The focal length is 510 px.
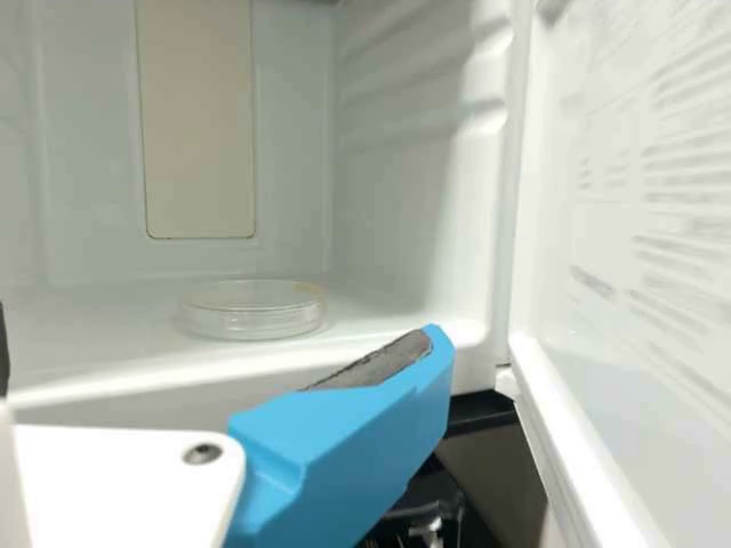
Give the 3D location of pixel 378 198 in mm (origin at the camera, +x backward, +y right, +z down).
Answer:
(-452, 12, -66)

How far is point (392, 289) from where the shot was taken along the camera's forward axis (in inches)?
17.24

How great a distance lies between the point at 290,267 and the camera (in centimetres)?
54.1

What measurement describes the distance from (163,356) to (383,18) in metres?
0.319

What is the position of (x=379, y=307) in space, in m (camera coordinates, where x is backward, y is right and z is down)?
(-0.395, 0.011, 0.026)

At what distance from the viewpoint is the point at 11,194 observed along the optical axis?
17.06 inches

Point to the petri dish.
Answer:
(251, 312)

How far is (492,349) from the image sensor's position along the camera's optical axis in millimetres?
322

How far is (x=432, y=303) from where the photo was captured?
0.377m

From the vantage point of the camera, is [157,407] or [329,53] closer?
[157,407]

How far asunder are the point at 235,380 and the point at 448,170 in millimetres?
198

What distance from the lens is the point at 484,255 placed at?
318 millimetres

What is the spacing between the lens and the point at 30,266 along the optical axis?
1.474ft

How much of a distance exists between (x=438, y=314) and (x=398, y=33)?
22.1 cm

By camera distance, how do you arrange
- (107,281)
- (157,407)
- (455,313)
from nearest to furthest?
(157,407) → (455,313) → (107,281)

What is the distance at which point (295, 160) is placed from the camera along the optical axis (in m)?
0.521

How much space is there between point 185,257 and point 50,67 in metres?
0.195

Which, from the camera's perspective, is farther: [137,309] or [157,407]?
[137,309]
